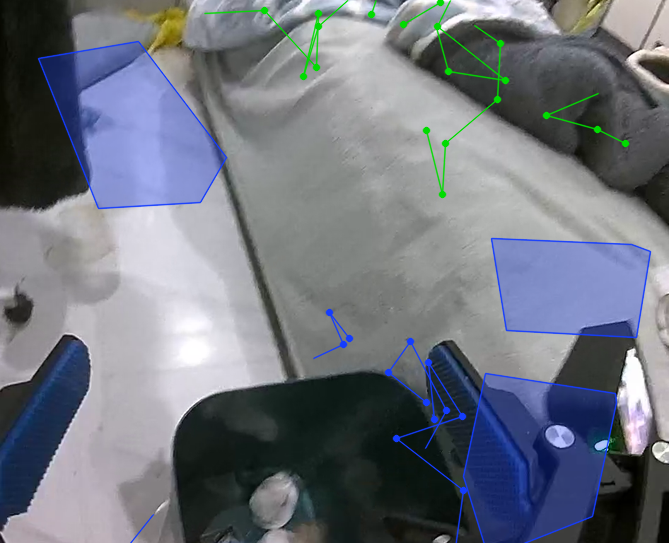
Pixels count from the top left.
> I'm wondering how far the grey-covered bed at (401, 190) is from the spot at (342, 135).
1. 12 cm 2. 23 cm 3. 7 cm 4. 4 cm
1
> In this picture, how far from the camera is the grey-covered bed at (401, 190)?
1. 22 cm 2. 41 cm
2
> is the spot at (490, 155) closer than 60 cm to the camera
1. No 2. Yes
2
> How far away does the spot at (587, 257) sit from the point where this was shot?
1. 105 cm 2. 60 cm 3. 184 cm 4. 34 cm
4
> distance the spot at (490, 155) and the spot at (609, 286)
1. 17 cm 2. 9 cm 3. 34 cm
1
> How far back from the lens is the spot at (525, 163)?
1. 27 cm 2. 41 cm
2
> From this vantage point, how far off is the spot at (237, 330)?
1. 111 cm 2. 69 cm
2
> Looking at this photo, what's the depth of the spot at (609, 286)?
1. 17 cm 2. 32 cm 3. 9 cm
2
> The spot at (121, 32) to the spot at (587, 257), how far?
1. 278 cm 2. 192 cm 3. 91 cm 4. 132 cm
4
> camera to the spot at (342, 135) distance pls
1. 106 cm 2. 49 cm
2
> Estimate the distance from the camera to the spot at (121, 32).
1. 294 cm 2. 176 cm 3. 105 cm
3
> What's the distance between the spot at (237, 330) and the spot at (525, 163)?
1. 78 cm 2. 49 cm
2
